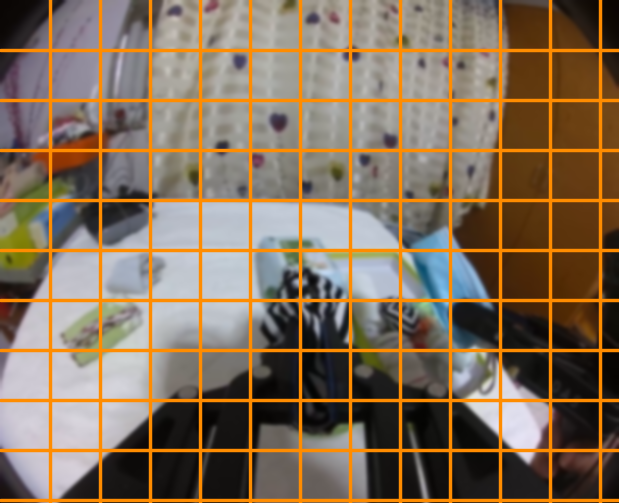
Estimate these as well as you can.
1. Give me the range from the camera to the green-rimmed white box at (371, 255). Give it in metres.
The depth of the green-rimmed white box at (371, 255) is 0.409 metres.
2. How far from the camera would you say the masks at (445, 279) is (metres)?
The masks at (445, 279) sits 0.140 metres from the camera.
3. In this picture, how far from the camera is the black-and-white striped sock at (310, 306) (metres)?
The z-distance from the camera to the black-and-white striped sock at (310, 306) is 0.119 metres.
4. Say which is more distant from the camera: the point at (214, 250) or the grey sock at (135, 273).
Of the pair the point at (214, 250) and the grey sock at (135, 273), the one farther out is the point at (214, 250).
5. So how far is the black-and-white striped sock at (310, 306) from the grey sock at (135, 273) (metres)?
In the real scene, the black-and-white striped sock at (310, 306) and the grey sock at (135, 273) are separated by 0.276 metres, point to point.
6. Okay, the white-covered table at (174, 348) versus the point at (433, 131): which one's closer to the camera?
Comparing how far the white-covered table at (174, 348) and the point at (433, 131) are from the camera, the nearer is the white-covered table at (174, 348).
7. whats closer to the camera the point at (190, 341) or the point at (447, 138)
Of the point at (190, 341) and the point at (447, 138), the one in front from the camera's view is the point at (190, 341).
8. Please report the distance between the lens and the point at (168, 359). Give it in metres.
In this image, the depth of the point at (168, 359) is roughly 0.215 metres.
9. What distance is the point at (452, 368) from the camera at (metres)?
The depth of the point at (452, 368) is 0.227 metres.
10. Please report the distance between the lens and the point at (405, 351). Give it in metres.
The point at (405, 351) is at a depth of 0.222 metres.
